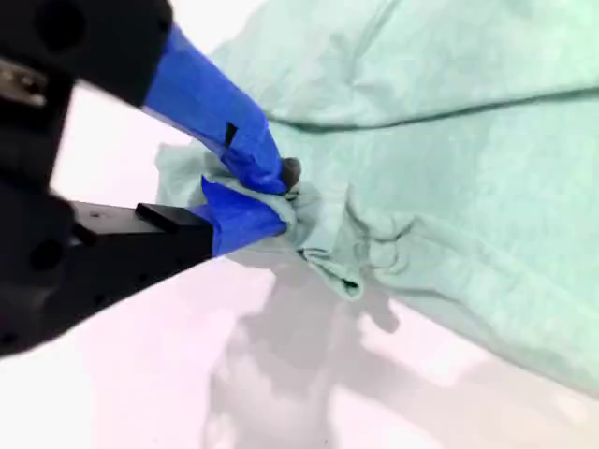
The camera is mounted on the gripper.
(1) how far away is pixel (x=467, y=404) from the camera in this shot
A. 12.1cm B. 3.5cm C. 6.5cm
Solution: A
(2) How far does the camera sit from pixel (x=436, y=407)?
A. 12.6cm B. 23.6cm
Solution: A
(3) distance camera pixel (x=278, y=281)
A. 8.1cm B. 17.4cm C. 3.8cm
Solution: B
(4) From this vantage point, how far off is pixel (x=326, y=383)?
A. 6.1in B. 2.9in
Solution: A
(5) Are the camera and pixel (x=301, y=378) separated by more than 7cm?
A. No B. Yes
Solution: B
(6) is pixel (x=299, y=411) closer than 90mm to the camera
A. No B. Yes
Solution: A
